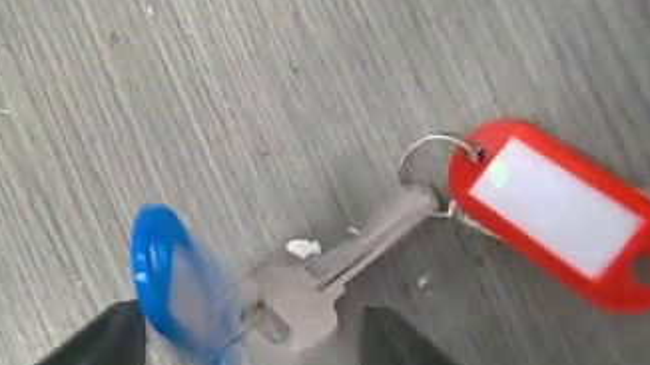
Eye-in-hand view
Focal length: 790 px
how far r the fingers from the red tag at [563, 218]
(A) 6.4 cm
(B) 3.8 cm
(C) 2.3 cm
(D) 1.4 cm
A
